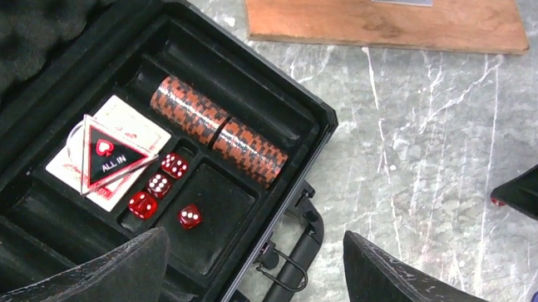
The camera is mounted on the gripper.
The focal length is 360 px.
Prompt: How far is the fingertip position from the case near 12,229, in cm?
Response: 24.3 centimeters.

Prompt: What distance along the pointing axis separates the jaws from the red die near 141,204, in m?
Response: 0.112 meters.

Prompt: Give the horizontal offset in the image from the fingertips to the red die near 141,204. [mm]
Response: Left 107 millimeters.

